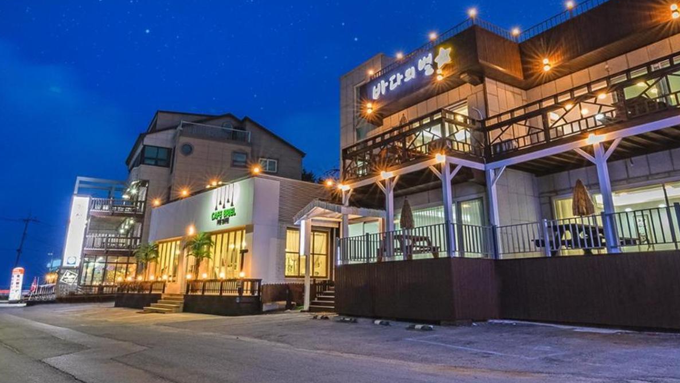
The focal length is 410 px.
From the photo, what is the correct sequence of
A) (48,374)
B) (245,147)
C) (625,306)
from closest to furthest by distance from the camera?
(48,374) → (625,306) → (245,147)

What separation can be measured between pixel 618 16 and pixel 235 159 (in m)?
29.5

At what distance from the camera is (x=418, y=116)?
18.0m

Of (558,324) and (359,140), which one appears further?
(359,140)

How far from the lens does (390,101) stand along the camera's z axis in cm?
1891

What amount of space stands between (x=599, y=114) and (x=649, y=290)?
6.85 m

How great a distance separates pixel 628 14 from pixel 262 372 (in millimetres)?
15698

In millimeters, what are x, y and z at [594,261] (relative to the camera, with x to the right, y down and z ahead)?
(6578, 1820, 9713)

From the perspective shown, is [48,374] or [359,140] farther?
[359,140]

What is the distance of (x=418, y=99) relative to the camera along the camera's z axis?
18.4m

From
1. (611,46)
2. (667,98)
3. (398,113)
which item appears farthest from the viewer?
(398,113)

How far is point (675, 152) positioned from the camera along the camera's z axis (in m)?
11.8

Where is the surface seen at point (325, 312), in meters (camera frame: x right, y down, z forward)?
(-0.50, 4.82, 16.07)

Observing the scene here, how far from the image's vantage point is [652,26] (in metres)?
12.6

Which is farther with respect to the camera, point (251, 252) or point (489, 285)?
point (251, 252)

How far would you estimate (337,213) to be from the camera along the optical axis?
16.6 m

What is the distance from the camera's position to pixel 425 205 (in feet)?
54.2

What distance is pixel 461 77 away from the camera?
52.7 ft

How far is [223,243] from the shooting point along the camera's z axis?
24039mm

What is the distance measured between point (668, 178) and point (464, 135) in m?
6.84

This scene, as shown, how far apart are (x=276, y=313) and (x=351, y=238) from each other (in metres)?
5.67

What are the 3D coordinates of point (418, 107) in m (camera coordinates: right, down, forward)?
(3.67, -3.76, 18.52)

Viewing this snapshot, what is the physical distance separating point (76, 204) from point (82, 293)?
24.6 ft
